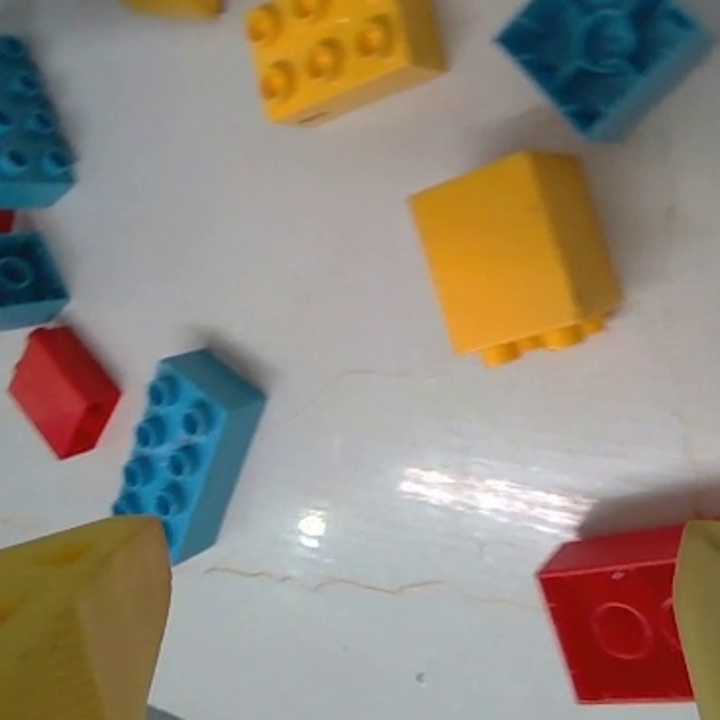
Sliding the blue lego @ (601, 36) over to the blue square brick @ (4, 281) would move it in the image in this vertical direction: down.
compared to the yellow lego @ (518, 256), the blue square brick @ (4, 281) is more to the left in this shot.
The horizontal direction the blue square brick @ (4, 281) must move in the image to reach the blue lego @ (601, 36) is right.
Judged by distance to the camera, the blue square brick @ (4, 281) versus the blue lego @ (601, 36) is farther.
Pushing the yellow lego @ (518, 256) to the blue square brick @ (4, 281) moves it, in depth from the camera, farther
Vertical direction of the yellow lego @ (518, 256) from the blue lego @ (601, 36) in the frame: down
